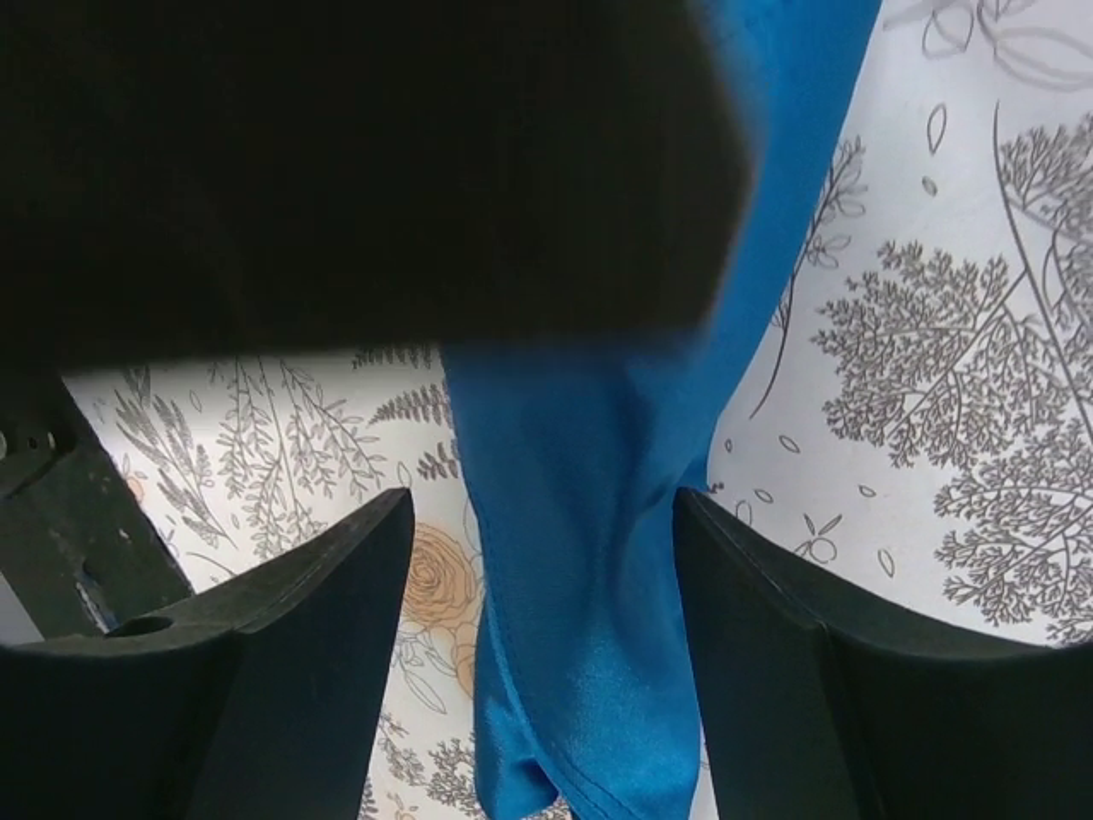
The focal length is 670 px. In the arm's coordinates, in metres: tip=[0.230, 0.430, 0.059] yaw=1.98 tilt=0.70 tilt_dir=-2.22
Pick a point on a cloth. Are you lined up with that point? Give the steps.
Cloth: at (583, 443)
Going straight down, the gripper lands at: (544, 500)
Gap right in the image ≈ 0.009 m
Gap up in the image ≈ 0.015 m
Image right, in the arm's axes = (cos(yaw), sin(yaw)) = (cos(1.98), sin(1.98)) = (-0.398, 0.917)
Image up, in the arm's axes = (-sin(yaw), cos(yaw)) = (-0.917, -0.398)
Move = gap right × image right + gap up × image up = 0.009 × (-0.398, 0.917) + 0.015 × (-0.917, -0.398) = (-0.017, 0.002) m
New position = tip + move = (0.230, 0.430) + (-0.017, 0.002) = (0.213, 0.432) m
Distance to move = √((-0.017)² + 0.002²) = 0.017 m
Lined up (within 0.02 m)? 0.017 < 0.02, so yes
